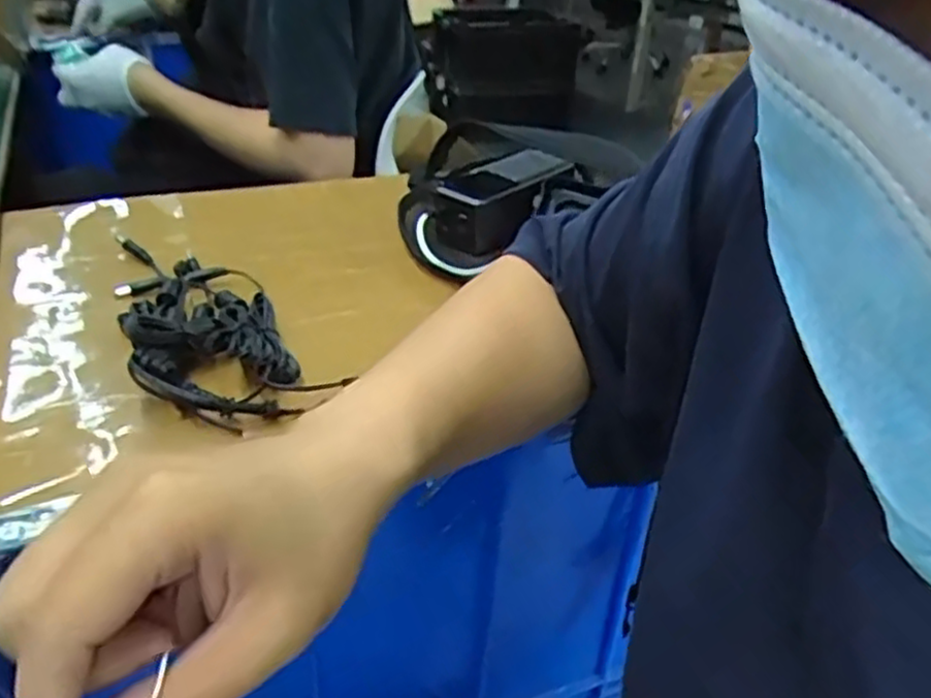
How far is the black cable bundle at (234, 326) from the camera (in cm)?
50.7
